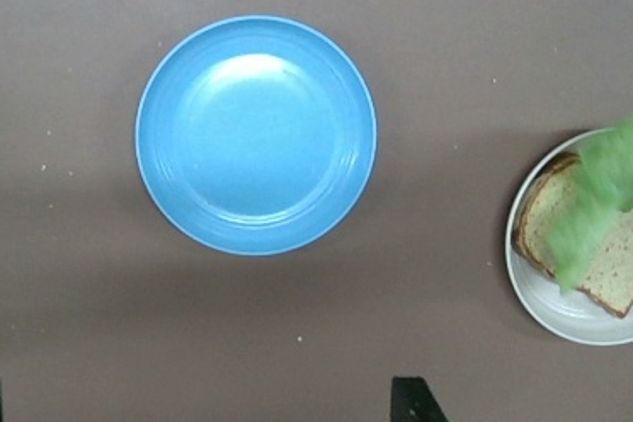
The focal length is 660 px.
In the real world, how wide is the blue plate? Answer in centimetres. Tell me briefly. 19.9 centimeters wide.
